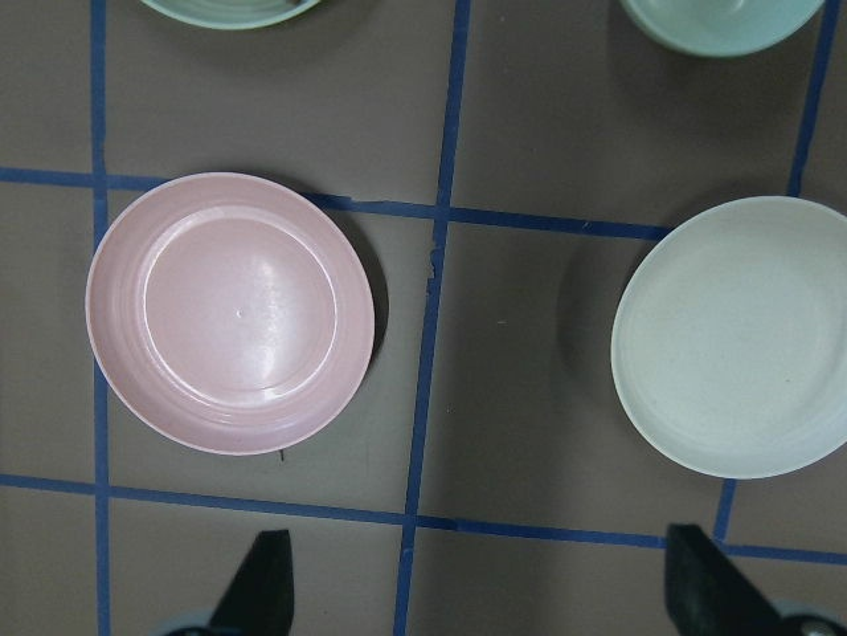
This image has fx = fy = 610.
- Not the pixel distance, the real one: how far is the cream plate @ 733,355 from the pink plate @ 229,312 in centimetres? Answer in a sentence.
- It's about 37.1 cm.
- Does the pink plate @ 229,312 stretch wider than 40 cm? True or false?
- false
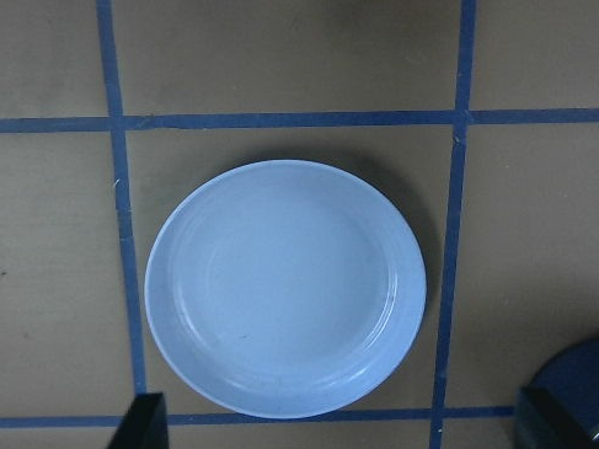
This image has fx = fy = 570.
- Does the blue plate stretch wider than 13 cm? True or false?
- true
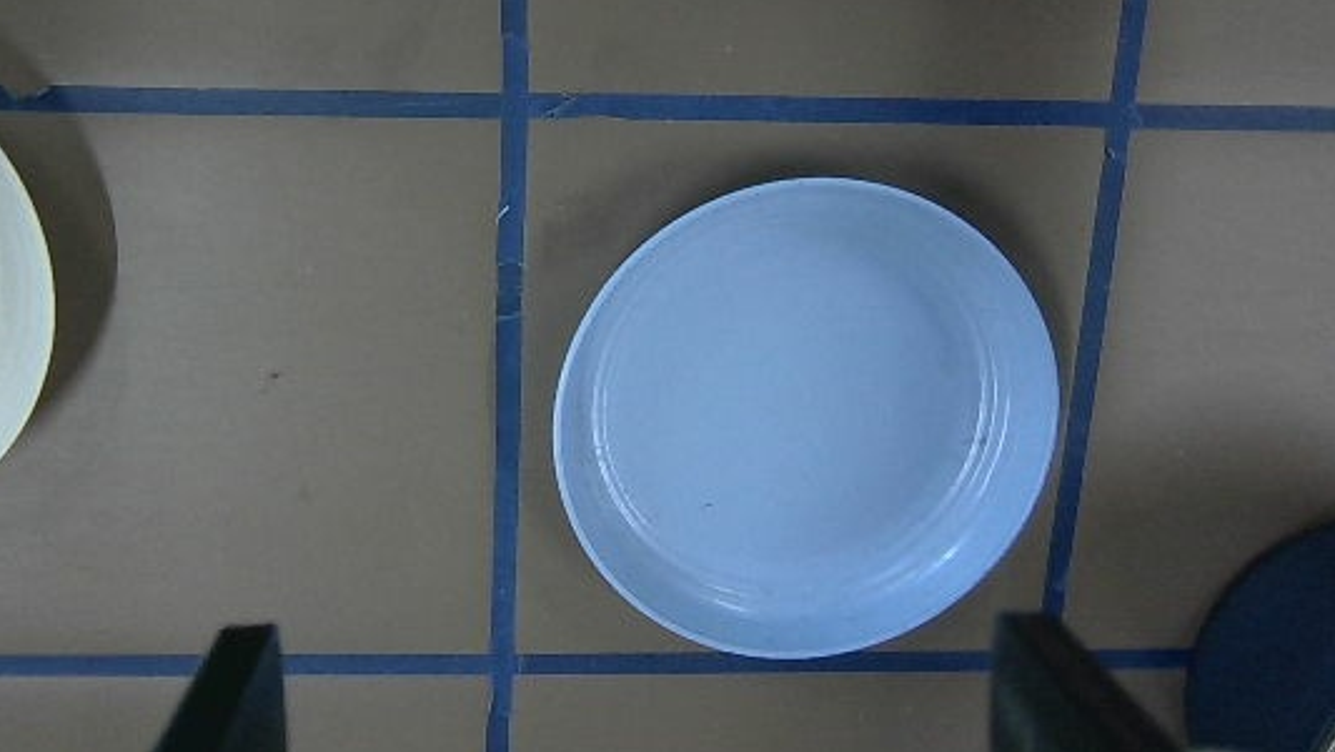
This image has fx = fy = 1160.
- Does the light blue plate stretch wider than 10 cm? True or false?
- true
